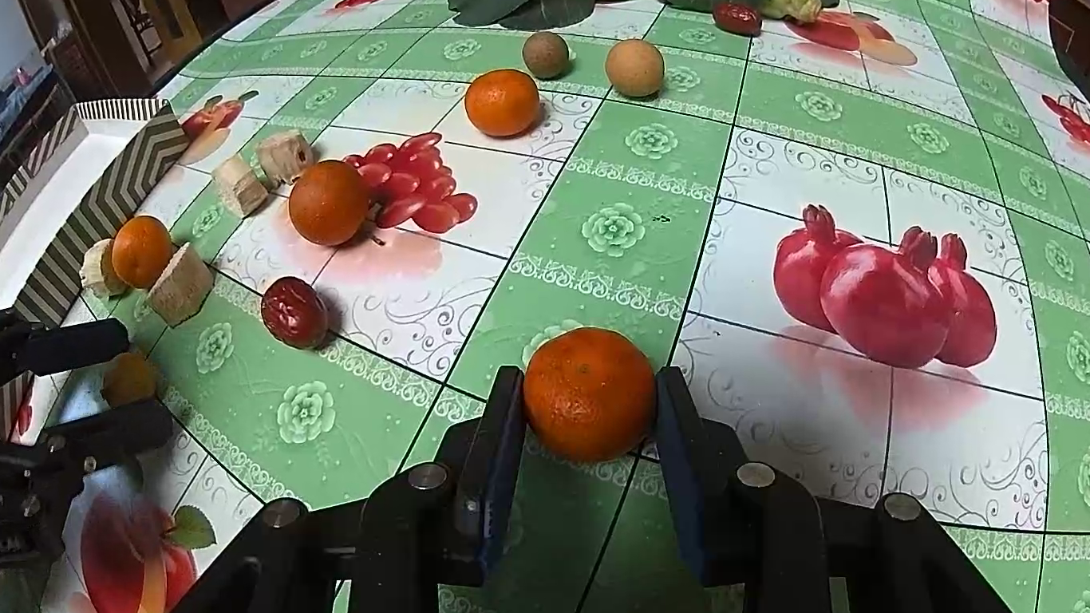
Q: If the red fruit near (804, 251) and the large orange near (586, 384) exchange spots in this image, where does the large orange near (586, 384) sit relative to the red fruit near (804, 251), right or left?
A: right
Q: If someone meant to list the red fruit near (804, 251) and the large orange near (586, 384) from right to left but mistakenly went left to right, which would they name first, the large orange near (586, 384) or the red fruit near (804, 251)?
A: the large orange
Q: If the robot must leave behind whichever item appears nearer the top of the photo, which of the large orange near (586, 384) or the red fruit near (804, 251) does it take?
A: the large orange
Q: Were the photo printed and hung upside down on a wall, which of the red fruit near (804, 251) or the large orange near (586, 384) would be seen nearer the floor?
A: the red fruit
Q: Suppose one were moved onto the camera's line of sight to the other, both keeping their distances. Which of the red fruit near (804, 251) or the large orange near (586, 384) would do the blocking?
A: the large orange
